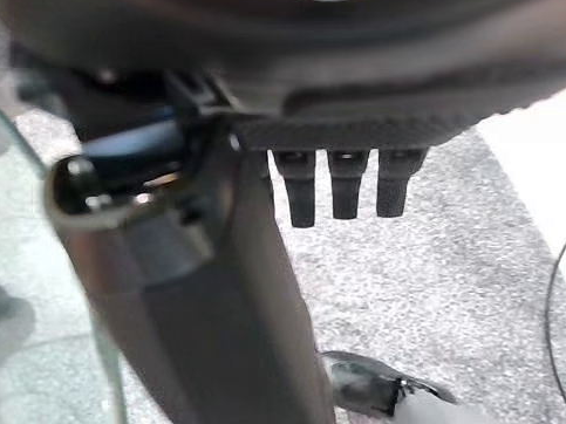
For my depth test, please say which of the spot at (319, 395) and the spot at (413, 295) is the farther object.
the spot at (413, 295)
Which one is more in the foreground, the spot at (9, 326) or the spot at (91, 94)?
the spot at (91, 94)
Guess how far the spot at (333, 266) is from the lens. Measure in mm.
around 497 millimetres
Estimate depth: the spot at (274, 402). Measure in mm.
around 74 millimetres
